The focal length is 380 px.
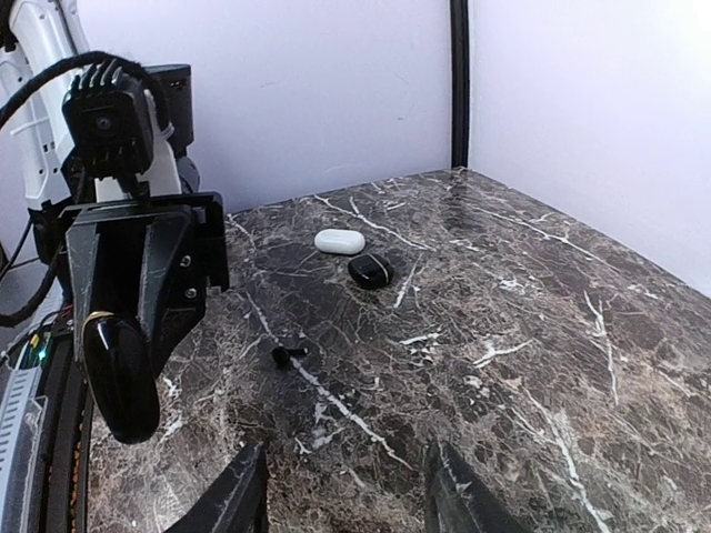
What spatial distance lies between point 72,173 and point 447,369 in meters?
0.373

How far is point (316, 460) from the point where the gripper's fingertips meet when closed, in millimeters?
178

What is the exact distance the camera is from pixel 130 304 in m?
0.191

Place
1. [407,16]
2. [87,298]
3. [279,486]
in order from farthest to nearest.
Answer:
1. [407,16]
2. [279,486]
3. [87,298]

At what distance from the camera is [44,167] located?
1.076 feet

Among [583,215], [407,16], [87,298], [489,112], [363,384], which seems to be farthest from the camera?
[489,112]

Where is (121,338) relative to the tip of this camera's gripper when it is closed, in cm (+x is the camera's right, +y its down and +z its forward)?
(-8.3, -2.6, 3.0)

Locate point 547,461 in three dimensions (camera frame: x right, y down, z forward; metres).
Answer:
(0.146, 0.140, 0.224)

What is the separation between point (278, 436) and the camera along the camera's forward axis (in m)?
0.267

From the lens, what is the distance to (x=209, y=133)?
24.34 inches

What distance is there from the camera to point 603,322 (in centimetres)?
33.9

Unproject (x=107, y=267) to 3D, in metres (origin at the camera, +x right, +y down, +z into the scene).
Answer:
(-0.125, 0.000, 0.173)

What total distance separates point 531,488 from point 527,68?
0.673 metres

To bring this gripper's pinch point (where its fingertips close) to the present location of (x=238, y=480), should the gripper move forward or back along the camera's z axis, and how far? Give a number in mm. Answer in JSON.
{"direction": "back", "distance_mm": 21}

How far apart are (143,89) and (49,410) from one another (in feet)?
1.066

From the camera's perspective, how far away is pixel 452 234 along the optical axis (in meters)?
0.525

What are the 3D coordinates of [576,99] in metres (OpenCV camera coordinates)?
(0.383, -0.279, 0.509)

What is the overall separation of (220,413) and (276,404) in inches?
1.87

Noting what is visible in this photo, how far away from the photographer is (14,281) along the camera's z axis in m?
0.494

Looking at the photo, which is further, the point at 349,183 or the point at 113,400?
the point at 349,183

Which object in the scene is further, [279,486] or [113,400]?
[279,486]

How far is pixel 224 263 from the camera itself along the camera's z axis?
0.218 meters

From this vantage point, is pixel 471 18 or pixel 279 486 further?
pixel 471 18

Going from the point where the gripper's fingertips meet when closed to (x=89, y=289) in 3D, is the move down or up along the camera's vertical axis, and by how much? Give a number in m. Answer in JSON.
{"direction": "up", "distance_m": 0.042}

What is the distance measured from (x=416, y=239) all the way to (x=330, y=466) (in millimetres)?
347

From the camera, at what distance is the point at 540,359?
31.1 centimetres
